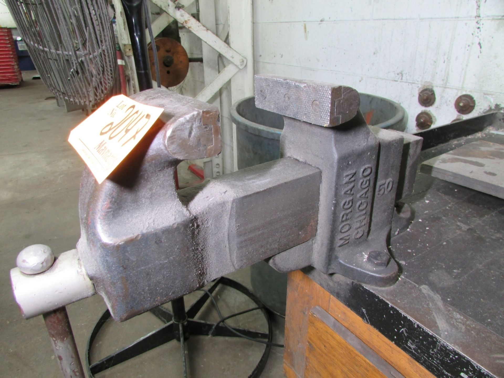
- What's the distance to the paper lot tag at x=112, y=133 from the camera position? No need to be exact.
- 59 centimeters
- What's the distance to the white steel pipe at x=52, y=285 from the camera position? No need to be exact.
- 60 centimeters
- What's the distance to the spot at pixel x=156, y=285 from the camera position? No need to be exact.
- 61 centimeters
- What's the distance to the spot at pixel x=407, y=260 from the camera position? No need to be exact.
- 74 centimeters
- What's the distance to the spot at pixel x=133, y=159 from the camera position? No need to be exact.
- 57 centimeters
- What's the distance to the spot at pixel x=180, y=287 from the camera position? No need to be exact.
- 63 centimeters
